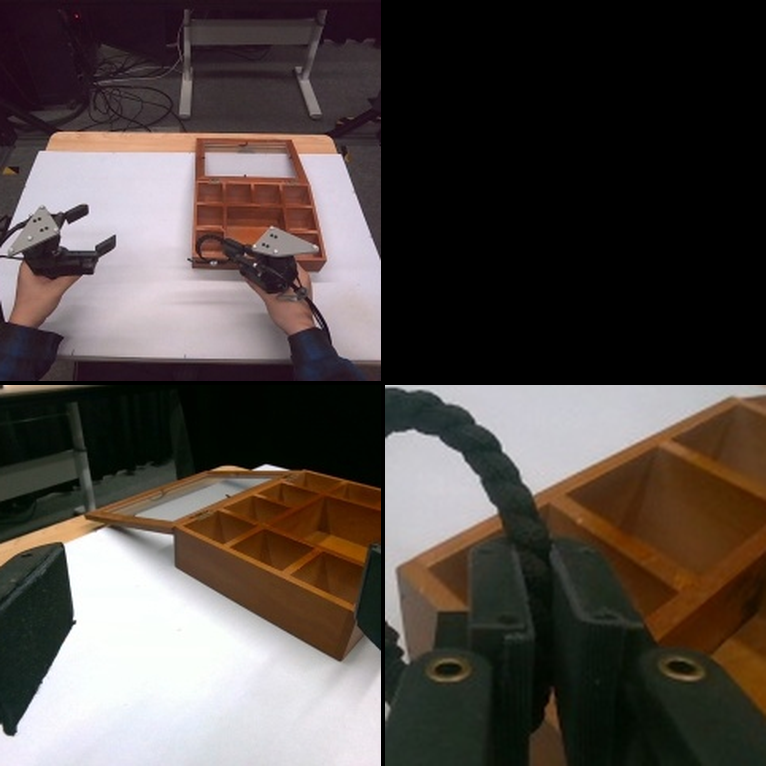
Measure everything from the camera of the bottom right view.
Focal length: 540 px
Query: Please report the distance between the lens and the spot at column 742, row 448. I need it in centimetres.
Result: 27.8
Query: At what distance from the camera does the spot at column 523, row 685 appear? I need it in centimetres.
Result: 7.0
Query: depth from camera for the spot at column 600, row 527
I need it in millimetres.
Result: 188
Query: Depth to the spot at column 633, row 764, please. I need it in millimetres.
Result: 76
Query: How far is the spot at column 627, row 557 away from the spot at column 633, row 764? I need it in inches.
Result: 4.3
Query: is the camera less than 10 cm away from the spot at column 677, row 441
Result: No
